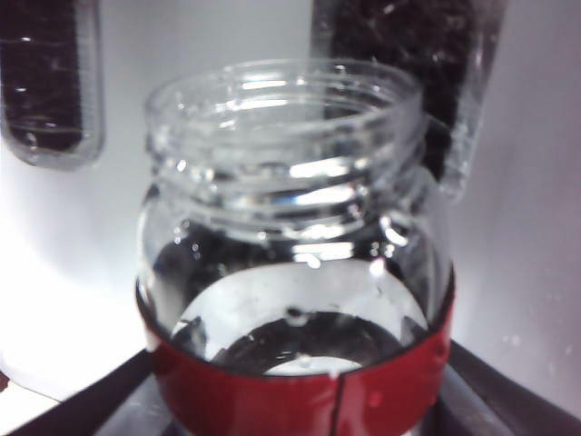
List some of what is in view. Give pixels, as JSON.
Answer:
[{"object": "gray-black baffle", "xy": [454, 82]}, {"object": "bottle", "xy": [290, 227]}, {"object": "red band", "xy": [300, 395]}]

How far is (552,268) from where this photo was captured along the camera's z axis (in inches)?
4.60

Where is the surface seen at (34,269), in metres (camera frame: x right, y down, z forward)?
(-0.124, 0.025, 0.198)

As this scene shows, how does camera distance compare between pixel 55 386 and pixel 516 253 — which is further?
pixel 55 386

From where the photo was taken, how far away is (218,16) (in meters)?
0.119

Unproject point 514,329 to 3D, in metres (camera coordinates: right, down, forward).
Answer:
(0.069, 0.035, 0.131)

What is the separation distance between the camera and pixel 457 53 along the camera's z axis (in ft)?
0.330

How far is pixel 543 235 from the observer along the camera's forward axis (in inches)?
4.56

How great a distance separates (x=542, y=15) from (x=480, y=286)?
0.260 feet

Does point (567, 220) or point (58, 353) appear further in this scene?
point (58, 353)

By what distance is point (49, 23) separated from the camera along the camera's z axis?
0.118 meters

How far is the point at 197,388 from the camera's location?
69 mm

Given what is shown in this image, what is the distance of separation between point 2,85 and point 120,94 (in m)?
0.033

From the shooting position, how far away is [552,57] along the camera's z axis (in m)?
0.097

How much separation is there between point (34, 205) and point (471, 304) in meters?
0.184

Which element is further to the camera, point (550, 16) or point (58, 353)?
point (58, 353)

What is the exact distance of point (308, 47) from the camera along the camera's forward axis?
4.47 inches

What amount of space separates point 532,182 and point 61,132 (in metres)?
0.139
